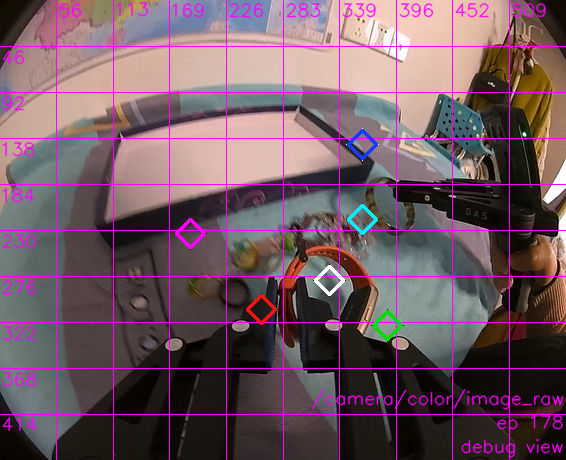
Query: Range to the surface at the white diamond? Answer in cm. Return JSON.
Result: {"answer_cm": 16.5}
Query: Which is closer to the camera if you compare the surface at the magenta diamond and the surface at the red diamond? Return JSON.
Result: {"answer": "surface at the red diamond"}
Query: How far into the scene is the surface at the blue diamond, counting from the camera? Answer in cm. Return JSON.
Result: {"answer_cm": 33.4}
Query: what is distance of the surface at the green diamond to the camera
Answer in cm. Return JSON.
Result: {"answer_cm": 14.4}
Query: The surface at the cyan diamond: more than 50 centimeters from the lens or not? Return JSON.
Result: {"answer": false}
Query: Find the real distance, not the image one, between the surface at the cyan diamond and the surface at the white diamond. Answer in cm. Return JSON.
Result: {"answer_cm": 8.3}
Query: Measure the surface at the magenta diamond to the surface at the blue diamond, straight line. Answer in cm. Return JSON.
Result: {"answer_cm": 30.3}
